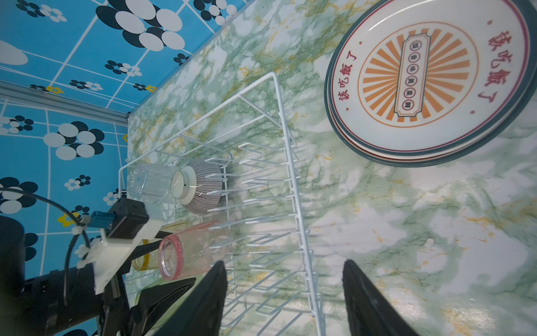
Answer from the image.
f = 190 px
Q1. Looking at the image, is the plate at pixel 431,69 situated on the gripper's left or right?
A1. right

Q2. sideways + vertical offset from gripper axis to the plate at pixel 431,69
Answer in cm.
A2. right by 16.2, up by 8.2

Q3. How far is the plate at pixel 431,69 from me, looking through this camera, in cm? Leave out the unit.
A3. 20.3

